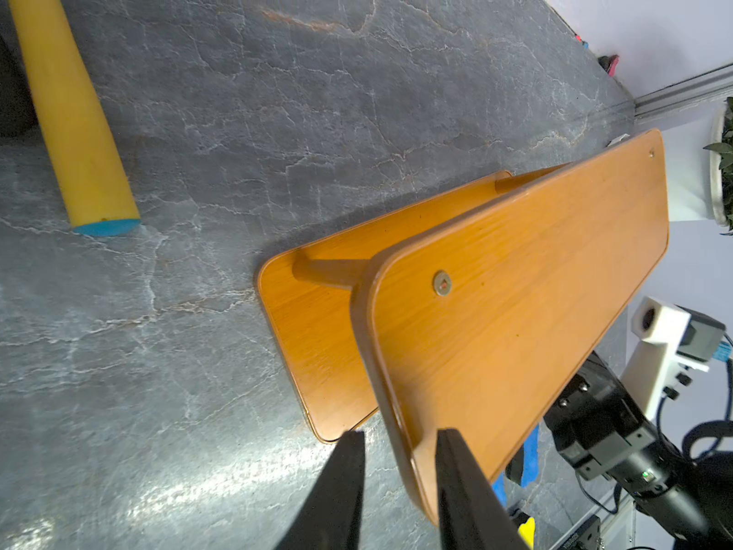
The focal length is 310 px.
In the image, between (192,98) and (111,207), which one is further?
(192,98)

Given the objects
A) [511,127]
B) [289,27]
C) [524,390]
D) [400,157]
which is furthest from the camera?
[511,127]

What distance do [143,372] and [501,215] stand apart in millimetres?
200

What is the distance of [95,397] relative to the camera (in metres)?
0.172

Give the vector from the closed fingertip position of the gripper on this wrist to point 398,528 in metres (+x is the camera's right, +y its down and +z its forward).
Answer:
(0.020, 0.161, 0.179)

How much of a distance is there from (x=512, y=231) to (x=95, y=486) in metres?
0.238

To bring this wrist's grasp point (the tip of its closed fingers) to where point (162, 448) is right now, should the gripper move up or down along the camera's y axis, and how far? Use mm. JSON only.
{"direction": "down", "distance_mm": 42}

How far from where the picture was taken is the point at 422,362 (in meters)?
0.100

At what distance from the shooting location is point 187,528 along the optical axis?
194 millimetres

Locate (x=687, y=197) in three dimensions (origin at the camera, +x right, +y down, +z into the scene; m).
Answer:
(0.461, -0.104, 0.398)

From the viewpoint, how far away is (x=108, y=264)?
173 millimetres

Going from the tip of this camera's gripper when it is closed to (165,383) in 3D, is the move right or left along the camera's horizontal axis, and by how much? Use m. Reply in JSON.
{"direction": "left", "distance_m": 0.122}

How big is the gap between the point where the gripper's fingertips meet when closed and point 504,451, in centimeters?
5.8

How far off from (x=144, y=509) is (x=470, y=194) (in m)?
0.320

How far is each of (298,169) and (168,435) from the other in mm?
171

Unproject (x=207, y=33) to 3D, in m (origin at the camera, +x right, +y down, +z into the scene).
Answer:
(-0.093, -0.135, 0.192)

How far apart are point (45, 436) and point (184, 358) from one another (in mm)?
61

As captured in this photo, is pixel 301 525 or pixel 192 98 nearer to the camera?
pixel 301 525

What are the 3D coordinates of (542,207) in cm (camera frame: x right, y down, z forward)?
(8.3, -3.0, 13.7)

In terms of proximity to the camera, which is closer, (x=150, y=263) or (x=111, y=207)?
(x=111, y=207)

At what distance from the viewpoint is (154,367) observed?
0.604ft

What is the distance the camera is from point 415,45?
10.67 inches

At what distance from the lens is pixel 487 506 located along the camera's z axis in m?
0.062

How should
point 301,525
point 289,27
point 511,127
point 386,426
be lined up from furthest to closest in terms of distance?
point 511,127, point 289,27, point 386,426, point 301,525

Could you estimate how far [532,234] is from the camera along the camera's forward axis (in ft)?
0.434

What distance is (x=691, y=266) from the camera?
51.5 centimetres

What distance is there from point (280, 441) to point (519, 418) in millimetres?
163
